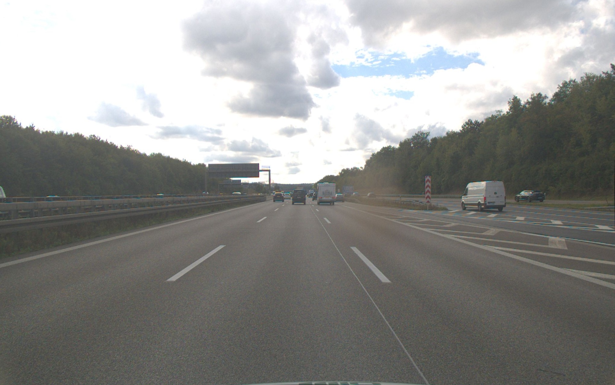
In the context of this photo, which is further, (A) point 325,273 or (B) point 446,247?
(B) point 446,247

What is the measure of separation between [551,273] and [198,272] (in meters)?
6.74

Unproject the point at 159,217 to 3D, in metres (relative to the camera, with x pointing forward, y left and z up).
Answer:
(27.32, 8.11, -1.41)

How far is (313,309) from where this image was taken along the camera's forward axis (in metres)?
6.85

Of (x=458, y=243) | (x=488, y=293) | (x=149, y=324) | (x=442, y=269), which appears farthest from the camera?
(x=458, y=243)

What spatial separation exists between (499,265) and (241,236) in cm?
921

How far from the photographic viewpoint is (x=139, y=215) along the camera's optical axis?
24522mm

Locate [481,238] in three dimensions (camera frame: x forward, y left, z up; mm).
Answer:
(17839, -5818, -1617)

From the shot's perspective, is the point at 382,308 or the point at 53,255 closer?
the point at 382,308

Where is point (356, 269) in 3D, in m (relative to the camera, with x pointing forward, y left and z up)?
(10.43, -0.88, -1.53)

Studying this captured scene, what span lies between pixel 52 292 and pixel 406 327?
5431 millimetres

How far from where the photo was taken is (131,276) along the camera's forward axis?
9.43 meters

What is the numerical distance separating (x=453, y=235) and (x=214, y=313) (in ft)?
45.1

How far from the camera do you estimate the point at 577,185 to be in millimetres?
67806

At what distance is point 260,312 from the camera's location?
6.68 metres

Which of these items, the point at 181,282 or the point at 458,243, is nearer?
the point at 181,282

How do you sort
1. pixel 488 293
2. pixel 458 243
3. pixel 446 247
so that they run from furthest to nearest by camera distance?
pixel 458 243
pixel 446 247
pixel 488 293

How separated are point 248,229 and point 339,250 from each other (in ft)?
26.0

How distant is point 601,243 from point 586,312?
1114 cm

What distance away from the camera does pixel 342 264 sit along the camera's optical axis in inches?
434

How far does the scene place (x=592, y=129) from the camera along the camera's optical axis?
243 feet

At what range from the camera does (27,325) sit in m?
5.94

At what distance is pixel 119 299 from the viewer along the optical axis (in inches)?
293
